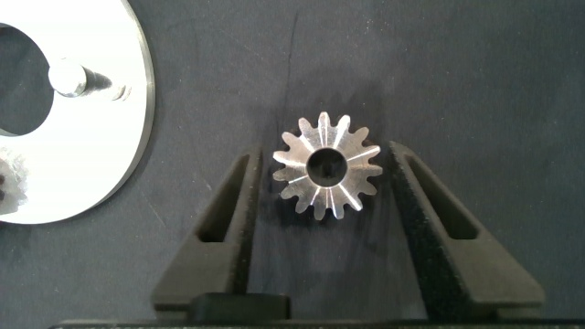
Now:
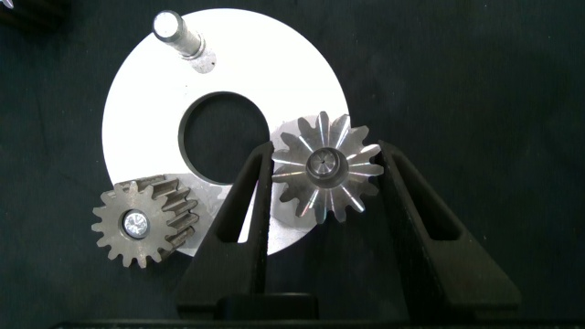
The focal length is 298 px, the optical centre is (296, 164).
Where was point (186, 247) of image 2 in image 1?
[1, 213]
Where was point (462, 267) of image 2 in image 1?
on the gripper
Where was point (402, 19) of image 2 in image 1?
out of view
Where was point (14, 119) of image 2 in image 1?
out of view
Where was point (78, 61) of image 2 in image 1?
out of view
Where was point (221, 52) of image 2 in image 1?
out of view
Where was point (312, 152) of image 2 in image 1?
moved
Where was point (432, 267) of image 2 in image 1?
on the gripper
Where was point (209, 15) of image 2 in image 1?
out of view
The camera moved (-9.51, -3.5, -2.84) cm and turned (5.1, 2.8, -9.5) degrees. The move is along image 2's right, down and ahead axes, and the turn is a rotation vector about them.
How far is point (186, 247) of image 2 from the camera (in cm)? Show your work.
In image 1: (1, 213)
Lens distortion: small
With the camera's turn undone = (1, 213) rotated by (-5.1, -2.8, 9.5) degrees = (-40, 190)
Disparity in x = -40 − 186 = -226 px
Pixels from centre = -40 − 296 = -336 px
Depth = (focal length × move right − pixels from centre × move ahead) ÷ disparity = (298 × (-9.51) − (-336) × (-2.84)) ÷ (-226) = (-2833.98 − 954.24) ÷ (-226) = -3788.22 ÷ (-226) = 16.8 cm
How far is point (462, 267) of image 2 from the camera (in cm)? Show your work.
In image 1: it moves with the camera, so can't triangulate
Depth ≈ 7.0 cm
